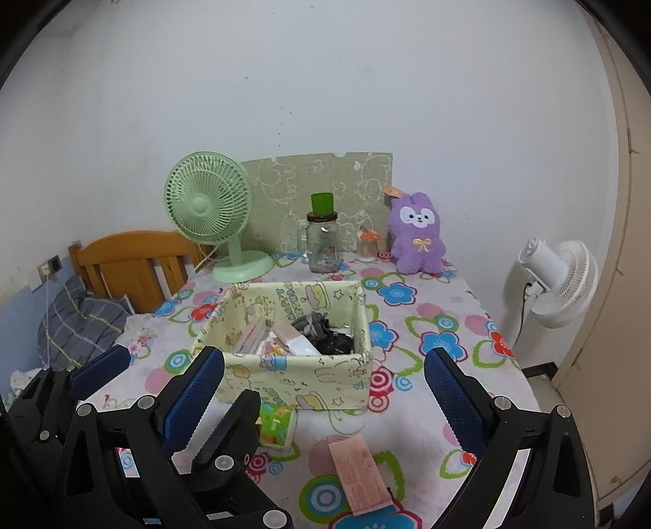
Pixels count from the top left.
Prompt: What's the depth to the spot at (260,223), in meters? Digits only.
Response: 0.718

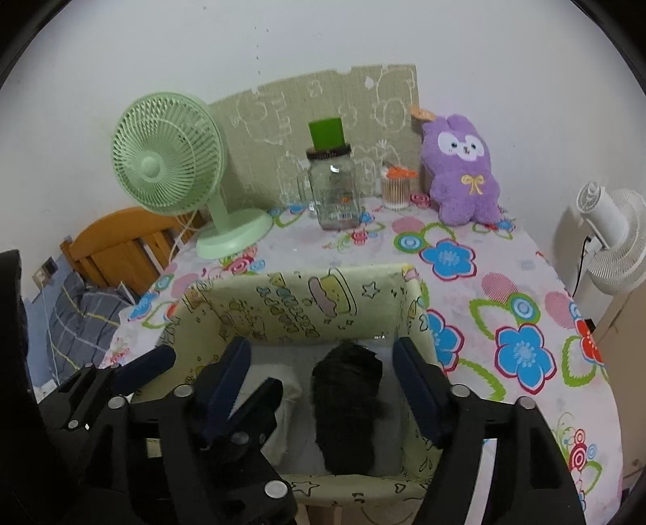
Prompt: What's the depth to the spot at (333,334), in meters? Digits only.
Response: 0.221

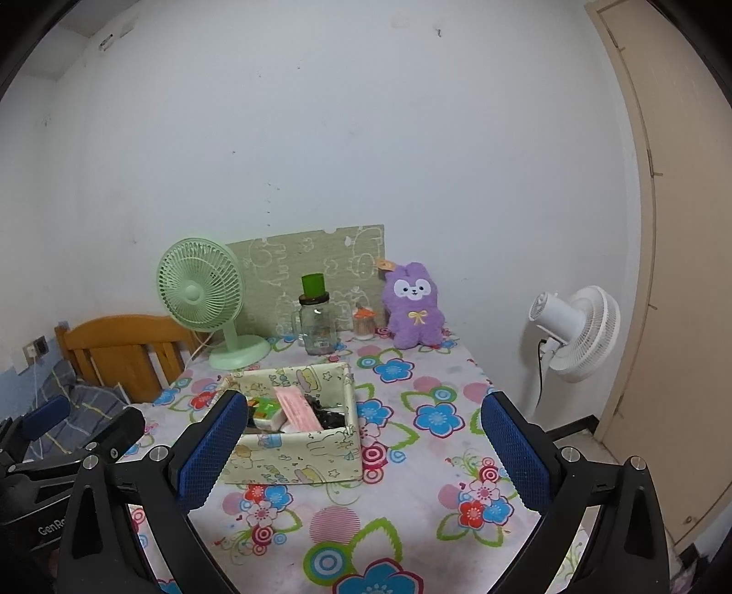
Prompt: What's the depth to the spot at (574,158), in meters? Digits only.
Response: 0.637

